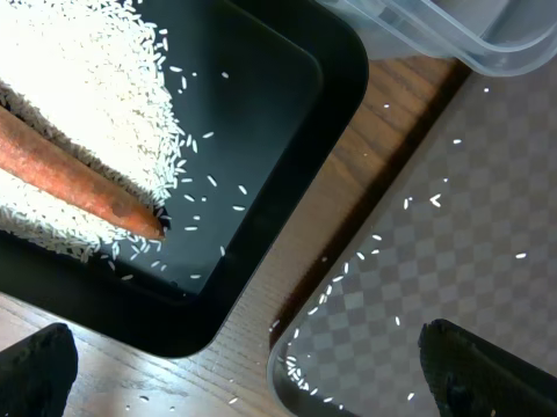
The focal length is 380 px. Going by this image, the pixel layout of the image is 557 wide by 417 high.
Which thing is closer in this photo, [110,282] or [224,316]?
[224,316]

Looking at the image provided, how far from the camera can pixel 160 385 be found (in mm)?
250

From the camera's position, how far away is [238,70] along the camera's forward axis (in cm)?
19.7

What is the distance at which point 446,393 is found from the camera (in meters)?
0.084

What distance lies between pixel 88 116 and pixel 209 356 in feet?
0.551

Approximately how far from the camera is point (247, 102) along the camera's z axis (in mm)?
202

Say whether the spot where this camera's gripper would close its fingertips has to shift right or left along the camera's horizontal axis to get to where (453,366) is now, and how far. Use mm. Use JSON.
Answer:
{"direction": "right", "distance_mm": 45}

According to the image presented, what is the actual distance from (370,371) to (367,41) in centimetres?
21.3

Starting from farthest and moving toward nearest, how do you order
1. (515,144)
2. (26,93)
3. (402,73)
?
(515,144)
(402,73)
(26,93)

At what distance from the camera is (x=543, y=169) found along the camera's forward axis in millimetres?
243

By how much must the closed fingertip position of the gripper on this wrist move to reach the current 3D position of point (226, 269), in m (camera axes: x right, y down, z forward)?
(-0.021, 0.002, 0.125)

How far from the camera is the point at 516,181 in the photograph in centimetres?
24.2

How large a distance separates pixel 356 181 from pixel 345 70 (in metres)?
0.068

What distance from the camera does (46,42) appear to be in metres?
0.177

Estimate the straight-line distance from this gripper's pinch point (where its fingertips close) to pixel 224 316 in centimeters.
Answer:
10.6

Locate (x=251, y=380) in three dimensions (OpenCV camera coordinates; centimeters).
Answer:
(-1.9, 12.0, 26.0)

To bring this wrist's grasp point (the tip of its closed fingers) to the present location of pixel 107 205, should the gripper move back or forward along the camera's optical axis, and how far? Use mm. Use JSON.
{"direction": "forward", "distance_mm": 92}

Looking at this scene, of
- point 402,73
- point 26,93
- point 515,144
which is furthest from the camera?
point 515,144

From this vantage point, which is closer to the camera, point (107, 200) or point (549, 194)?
point (107, 200)

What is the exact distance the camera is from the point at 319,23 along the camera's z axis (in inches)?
6.85

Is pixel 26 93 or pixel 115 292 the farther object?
pixel 115 292

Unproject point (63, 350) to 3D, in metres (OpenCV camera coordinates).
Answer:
(-0.053, 0.035, 0.088)

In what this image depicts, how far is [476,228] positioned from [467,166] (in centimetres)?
4.2

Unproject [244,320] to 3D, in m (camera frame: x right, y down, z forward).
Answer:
(-0.023, 0.073, 0.245)

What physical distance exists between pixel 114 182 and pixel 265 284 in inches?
4.34

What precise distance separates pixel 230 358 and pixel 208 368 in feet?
0.055

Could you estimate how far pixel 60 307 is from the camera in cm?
18.4
